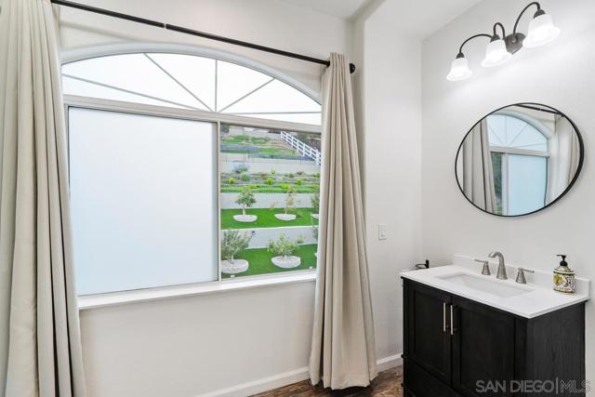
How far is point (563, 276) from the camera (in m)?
1.367
